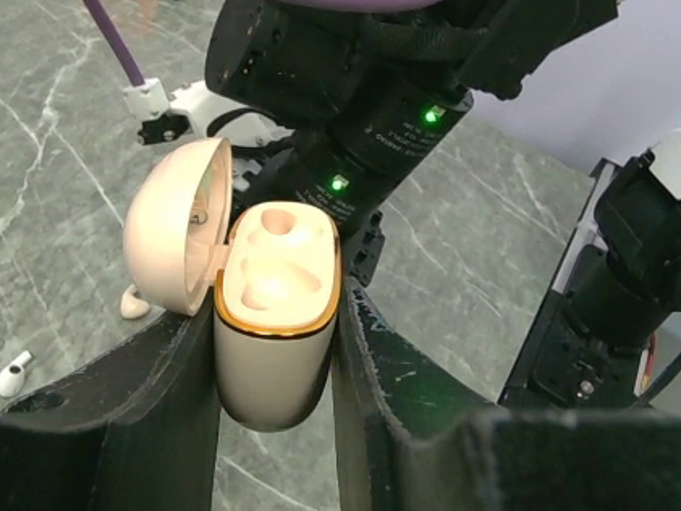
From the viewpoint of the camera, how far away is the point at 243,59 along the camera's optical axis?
247 mm

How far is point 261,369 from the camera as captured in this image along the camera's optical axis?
0.358 feet

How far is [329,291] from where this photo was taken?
0.375 ft

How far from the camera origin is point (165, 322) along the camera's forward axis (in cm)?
11.0

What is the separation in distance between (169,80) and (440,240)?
0.31 m

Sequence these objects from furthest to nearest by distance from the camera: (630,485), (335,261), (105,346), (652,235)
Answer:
(652,235)
(105,346)
(335,261)
(630,485)

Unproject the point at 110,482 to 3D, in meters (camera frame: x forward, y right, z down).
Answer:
(0.061, -0.022, 0.022)

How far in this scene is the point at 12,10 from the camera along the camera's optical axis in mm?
626

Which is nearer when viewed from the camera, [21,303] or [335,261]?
[335,261]

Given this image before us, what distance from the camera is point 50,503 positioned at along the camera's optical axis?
0.175ft

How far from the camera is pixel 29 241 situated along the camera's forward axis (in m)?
0.42

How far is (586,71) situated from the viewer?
2.302 ft

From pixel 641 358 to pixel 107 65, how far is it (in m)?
0.55

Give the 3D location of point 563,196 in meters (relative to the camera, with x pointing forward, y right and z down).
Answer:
(0.666, 0.231, -0.062)

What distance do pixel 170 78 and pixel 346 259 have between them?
36.8 centimetres

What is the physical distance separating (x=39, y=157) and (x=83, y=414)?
0.48 metres

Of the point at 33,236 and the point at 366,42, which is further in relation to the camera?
the point at 33,236

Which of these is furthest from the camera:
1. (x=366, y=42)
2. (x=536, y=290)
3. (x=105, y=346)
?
(x=536, y=290)

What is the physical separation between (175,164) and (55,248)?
13.98 inches

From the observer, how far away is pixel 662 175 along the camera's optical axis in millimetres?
417

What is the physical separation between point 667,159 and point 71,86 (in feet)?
1.61

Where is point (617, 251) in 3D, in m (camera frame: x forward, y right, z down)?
(0.456, 0.194, -0.004)

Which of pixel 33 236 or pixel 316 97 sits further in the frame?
pixel 33 236
